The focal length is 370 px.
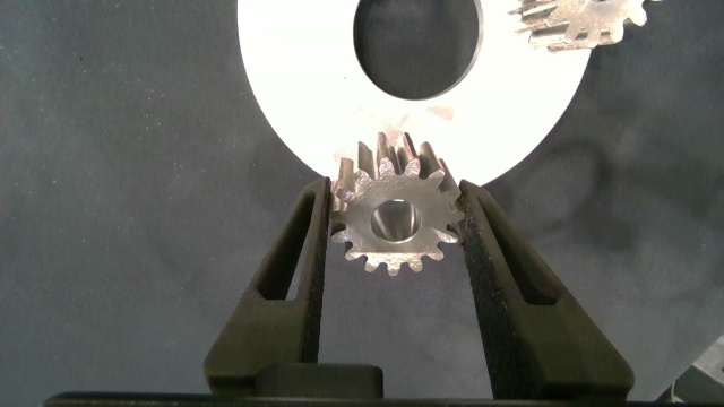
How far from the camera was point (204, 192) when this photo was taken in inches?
6.71

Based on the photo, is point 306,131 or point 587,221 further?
point 587,221

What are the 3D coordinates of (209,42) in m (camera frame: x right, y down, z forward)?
(-0.061, -0.065, 0.147)

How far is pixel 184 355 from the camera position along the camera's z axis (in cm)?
20.3

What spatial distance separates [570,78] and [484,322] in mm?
116

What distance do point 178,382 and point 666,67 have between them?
0.294 m

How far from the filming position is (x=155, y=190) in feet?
0.556

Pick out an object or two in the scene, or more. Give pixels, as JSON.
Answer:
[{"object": "flat white ring-shaped disc", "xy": [293, 102]}, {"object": "small silver metal spur gear", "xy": [397, 215]}]

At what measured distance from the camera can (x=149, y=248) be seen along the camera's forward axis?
0.180m

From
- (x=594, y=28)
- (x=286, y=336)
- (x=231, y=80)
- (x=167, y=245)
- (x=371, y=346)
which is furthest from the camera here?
(x=371, y=346)

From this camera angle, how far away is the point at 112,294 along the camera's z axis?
0.617 feet

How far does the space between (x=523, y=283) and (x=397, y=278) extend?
10.8 centimetres

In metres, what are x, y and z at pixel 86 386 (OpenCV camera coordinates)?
(-0.159, 0.105, 0.209)

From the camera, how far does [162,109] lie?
0.156 meters

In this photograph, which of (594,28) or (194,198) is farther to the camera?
(194,198)

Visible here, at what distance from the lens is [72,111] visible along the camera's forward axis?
0.509 feet

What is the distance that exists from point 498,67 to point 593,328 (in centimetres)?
11.2

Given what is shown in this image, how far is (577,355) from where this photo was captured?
2.63 inches
